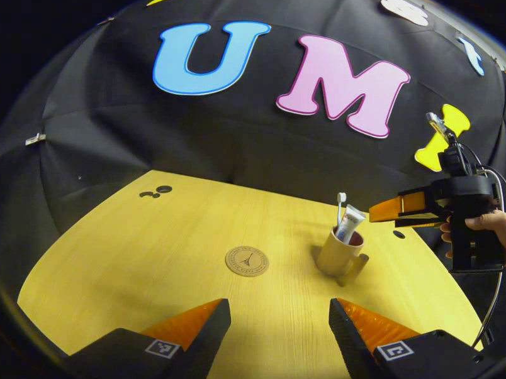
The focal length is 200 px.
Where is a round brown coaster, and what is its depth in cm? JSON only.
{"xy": [247, 261], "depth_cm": 38.3}
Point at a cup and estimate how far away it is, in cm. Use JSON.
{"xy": [339, 256], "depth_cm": 38.3}
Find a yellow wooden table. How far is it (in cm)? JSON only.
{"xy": [145, 266], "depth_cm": 29.0}
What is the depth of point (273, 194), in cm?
68.7
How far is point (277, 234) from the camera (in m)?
0.492
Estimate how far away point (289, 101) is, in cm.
47.6
